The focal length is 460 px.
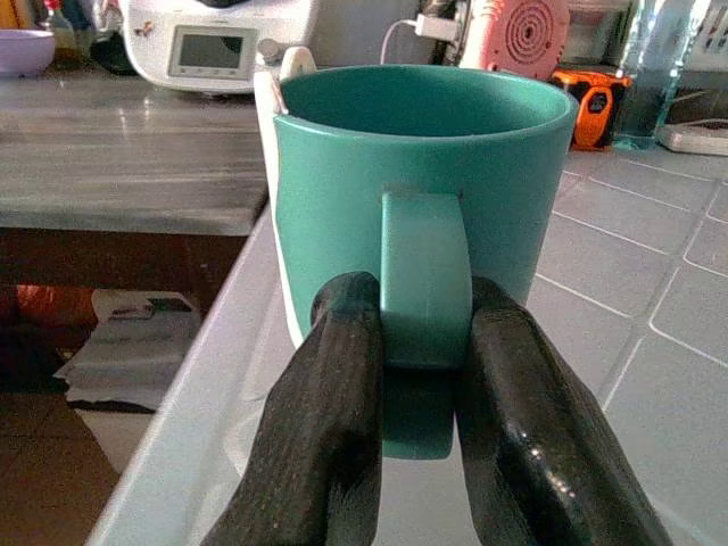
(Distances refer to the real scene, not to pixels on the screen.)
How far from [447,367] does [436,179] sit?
0.037 meters

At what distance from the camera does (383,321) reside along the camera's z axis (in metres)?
0.074

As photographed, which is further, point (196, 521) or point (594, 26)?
point (594, 26)

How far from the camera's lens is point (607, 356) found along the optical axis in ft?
0.760

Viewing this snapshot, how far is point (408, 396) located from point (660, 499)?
0.144m

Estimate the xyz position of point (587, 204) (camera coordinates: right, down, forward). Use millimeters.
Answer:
(199, -55, 410)

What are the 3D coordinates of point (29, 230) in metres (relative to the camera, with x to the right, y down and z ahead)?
(-0.266, -0.028, 0.364)

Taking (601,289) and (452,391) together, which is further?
(601,289)

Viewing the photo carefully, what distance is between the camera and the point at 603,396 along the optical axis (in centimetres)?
20.8

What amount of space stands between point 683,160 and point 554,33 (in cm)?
21.5

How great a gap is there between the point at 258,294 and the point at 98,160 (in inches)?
11.38

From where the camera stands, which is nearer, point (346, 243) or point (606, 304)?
point (346, 243)

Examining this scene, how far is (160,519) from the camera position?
0.495ft

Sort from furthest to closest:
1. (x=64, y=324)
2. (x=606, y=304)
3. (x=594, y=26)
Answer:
(x=64, y=324) → (x=594, y=26) → (x=606, y=304)

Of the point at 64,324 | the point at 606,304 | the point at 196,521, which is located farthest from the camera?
the point at 64,324

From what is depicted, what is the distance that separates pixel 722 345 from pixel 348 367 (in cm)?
26.5

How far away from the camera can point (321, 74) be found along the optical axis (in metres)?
0.152

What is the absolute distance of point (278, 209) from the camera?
12.2 centimetres

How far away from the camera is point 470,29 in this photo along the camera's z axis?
545mm

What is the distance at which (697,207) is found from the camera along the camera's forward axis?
417mm

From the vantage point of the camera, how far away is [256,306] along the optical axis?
25.8 centimetres

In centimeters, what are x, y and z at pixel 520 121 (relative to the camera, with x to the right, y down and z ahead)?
(5.2, -4.8, 15.2)

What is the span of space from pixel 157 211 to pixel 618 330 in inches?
12.89
